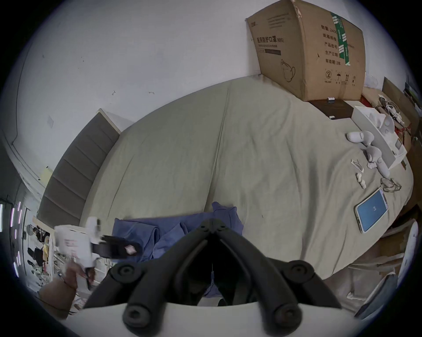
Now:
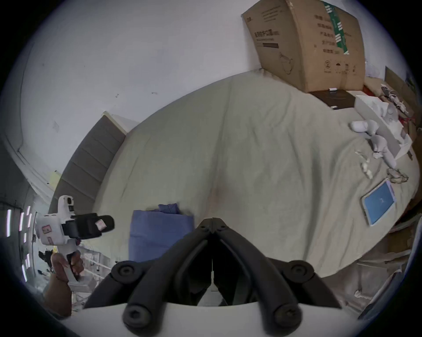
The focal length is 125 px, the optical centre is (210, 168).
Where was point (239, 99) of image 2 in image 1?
[238, 104]
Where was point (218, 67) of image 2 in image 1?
[217, 70]
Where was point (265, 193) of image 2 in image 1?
[263, 200]
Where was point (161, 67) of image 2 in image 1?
[160, 67]
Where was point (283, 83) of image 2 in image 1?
[282, 90]
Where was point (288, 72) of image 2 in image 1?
[288, 79]
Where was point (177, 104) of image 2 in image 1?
[174, 105]
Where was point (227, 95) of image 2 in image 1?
[226, 99]
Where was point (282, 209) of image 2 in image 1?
[279, 216]
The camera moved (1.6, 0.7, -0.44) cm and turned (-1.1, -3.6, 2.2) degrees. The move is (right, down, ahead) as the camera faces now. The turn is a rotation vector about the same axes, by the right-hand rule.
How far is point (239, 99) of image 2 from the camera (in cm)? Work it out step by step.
In image 1: (238, 104)
Lens distortion: too large to triangulate
Depth by eye: about 53.2 cm
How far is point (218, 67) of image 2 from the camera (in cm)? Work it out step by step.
In image 1: (217, 70)
Lens distortion: too large to triangulate
Depth by eye: about 78.5 cm
